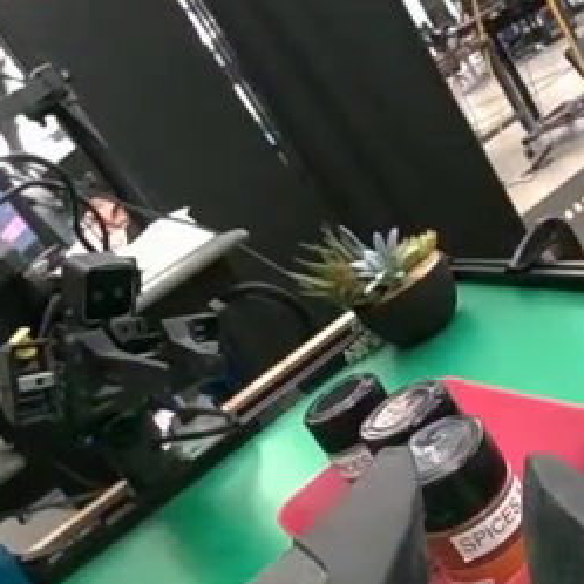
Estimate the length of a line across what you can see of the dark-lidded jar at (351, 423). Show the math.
Actual size ≈ 4.0 cm
Edge pixels: (324, 451), (384, 391)
Size in pixels = sqrt((384 - 324)^2 + (451 - 391)^2) = 85 px
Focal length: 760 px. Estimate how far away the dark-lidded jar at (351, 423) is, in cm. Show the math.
Distance from the camera = focal length * actual size / size in pixels = 760 * 4.0 / 85 = 35.8 cm
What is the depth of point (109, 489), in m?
0.758
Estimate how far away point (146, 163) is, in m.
1.731
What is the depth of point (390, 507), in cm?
8.6
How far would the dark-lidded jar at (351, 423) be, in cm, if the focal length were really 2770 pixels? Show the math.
Distance from the camera = focal length * actual size / size in pixels = 2770 * 4.0 / 85 = 130.4 cm
